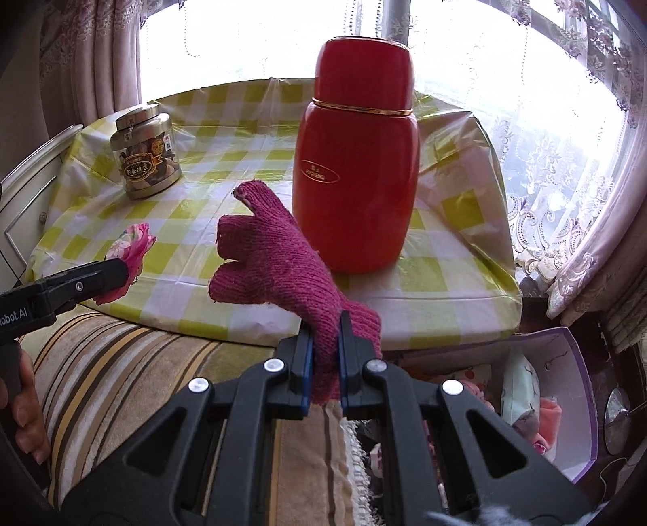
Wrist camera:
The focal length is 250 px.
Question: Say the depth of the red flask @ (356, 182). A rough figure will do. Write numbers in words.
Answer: one hundred ninety-five millimetres

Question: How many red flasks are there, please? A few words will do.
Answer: Just one flask

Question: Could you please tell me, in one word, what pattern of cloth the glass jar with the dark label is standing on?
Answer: Checked

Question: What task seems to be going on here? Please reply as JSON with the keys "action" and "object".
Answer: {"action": "holding up with a gripper", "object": "knitted glove"}

